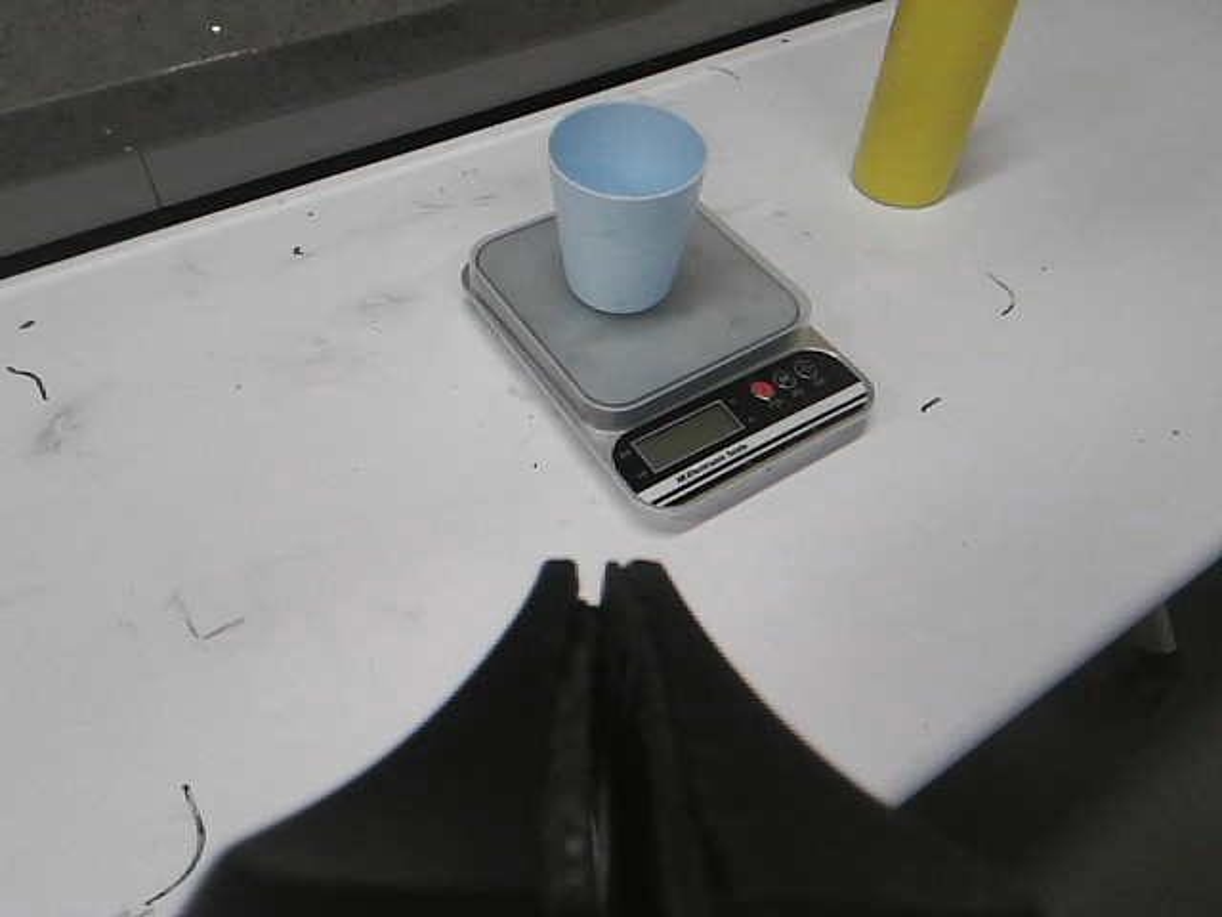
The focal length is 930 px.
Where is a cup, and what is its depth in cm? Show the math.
Position in the image: (631, 161)
Edge pixels: (627, 104), (627, 312)
Apparent size = 312 - 104 = 208 px
Real size: about 10.0 cm
Depth = focal length * real size / apparent size = 930 * 10.0 / 208 = 44.7 cm
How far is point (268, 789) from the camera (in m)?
0.357
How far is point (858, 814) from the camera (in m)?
0.066
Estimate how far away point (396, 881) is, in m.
0.055
